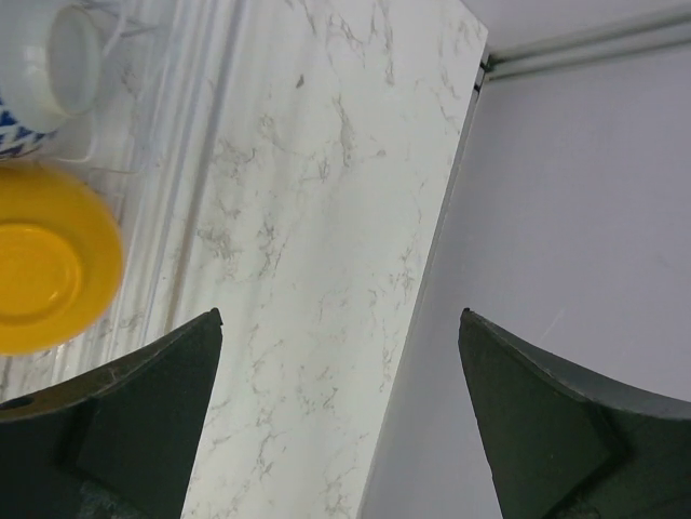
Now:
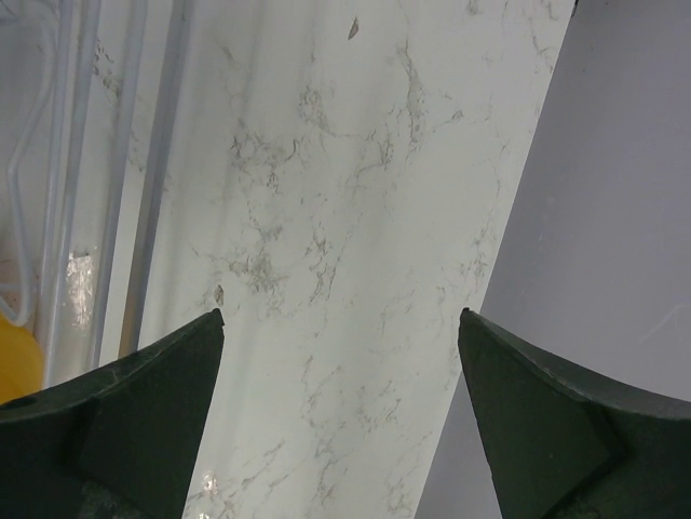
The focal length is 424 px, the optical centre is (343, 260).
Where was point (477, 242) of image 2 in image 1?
[404, 258]
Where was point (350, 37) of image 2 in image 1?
[297, 86]
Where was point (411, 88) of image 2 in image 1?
[344, 127]
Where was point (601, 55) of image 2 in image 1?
[499, 128]
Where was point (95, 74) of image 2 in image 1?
[123, 83]
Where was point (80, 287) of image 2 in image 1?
hidden
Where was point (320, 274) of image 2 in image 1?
[268, 254]
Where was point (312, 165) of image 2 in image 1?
[266, 169]
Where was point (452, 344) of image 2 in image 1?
[385, 347]
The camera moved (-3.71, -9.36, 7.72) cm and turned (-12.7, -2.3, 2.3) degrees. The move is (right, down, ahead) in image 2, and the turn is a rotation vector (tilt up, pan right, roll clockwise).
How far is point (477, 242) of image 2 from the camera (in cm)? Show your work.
In image 1: (404, 258)
Lens distortion: small
Without the rotation = (404, 258) rotated by (12.7, 2.3, -2.3) degrees = (421, 159)
Parallax in y = 159 - 242 = -83 px
Pixels from centre = 159 - 260 = -101 px
Depth = (focal length * move down - pixels from centre * move ahead) / parallax = (424 * (-9.36) - (-101) * 7.72) / (-83) = (-3968.64 - (-779.72)) / (-83) = -3188.92 / (-83) = 38.4 cm
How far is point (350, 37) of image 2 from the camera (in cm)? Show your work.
In image 1: (297, 86)
Lens distortion: small
Without the rotation = (297, 86) rotated by (12.7, 2.3, -2.3) degrees = (300, -34)
Parallax in y = -34 - 37 = -71 px
Pixels from centre = -34 - 260 = -294 px
Depth = (focal length * move down - pixels from centre * move ahead) / parallax = (424 * (-9.36) - (-294) * 7.72) / (-71) = (-3968.64 - (-2269.68)) / (-71) = -1698.96 / (-71) = 23.9 cm
